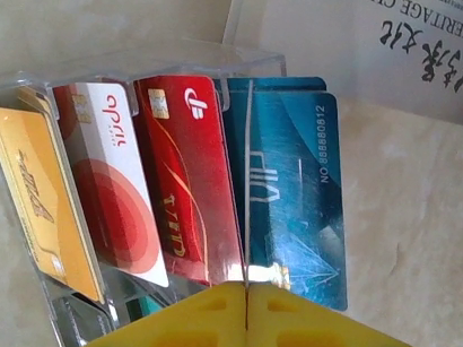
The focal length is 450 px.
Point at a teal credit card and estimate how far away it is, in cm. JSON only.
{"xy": [294, 236], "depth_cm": 16.3}
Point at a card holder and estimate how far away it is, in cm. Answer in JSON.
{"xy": [81, 315], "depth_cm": 20.9}
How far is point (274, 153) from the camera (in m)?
0.153
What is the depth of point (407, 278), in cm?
36.8
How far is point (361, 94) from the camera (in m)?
0.241
